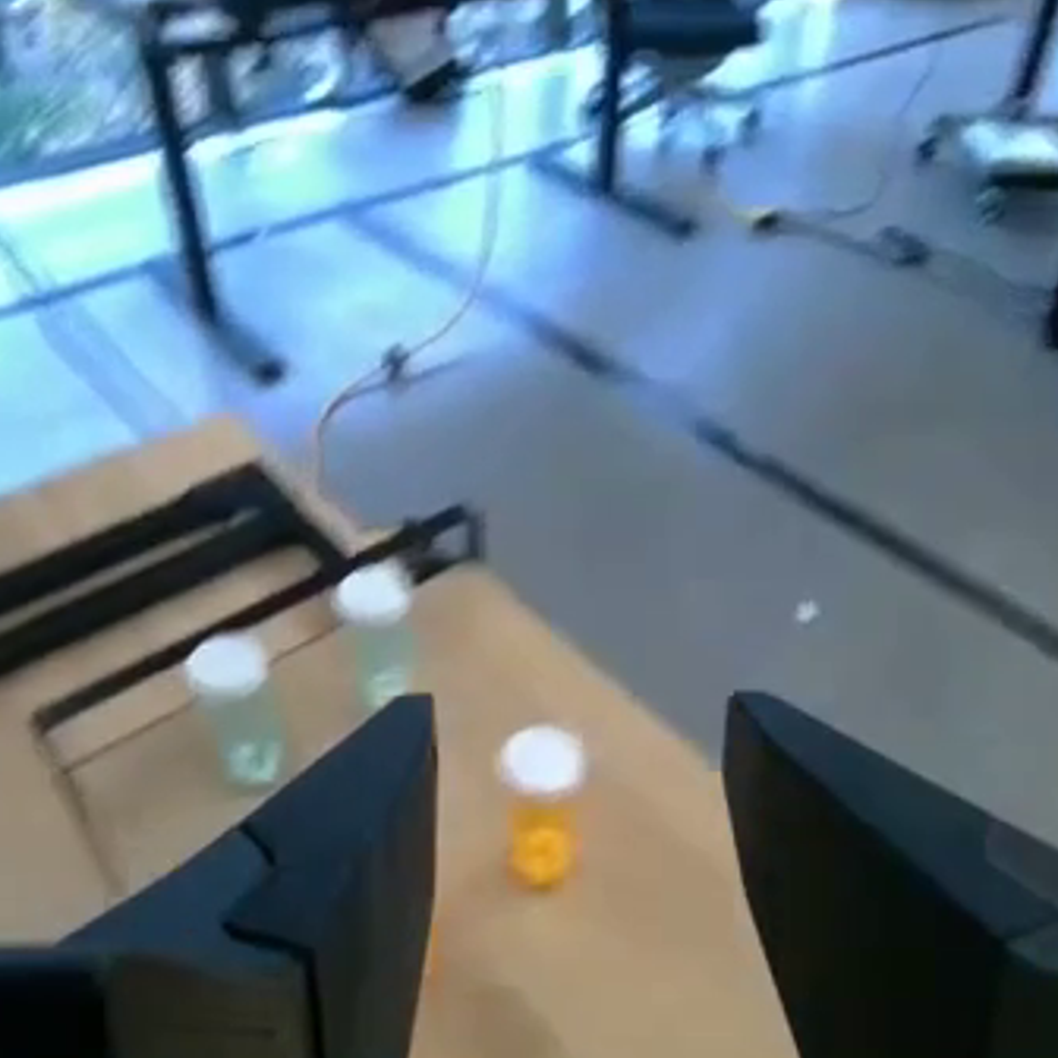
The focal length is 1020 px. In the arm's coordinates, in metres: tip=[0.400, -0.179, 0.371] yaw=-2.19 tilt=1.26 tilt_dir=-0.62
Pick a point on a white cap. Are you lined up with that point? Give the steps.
White cap: pixel (540, 763)
Where the gripper would land, going straight down: below the image
Gap right in the image ≈ -0.002 m
Gap up in the image ≈ 0.136 m
Image right, in the arm's axes = (cos(yaw), sin(yaw)) = (cos(-2.19), sin(-2.19)) = (-0.580, -0.814)
Image up, in the arm's axes = (-sin(yaw), cos(yaw)) = (0.814, -0.580)
Move = gap right * image right + gap up * image up = -0.002 * (-0.580, -0.814) + 0.136 * (0.814, -0.580) = (0.112, -0.077) m
Goal = tip + move = (0.400, -0.179) + (0.112, -0.077) = (0.512, -0.256) m
Distance to move = sqrt(0.112^2 + (-0.077)^2) = 0.136 m
Lined up (within 0.02 m)? 0.136 >= 0.02, so no
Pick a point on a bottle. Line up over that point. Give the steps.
Bottle: pixel (225, 662)
Where the gripper would land, going straight down: below the image
Gap right in the image ≈ -0.110 m
Gap up in the image ≈ 0.180 m
Image right, in the arm's axes = (cos(yaw), sin(yaw)) = (cos(-2.19), sin(-2.19)) = (-0.580, -0.814)
Image up, in the arm's axes = (-sin(yaw), cos(yaw)) = (0.814, -0.580)
Move = gap right * image right + gap up * image up = -0.110 * (-0.580, -0.814) + 0.180 * (0.814, -0.580) = (0.210, -0.015) m
Goal = tip + move = (0.400, -0.179) + (0.210, -0.015) = (0.610, -0.194) m
Distance to move = sqrt(0.210^2 + (-0.015)^2) = 0.211 m
Lined up to begin with (within 0.02 m)? 0.211 >= 0.02, so no
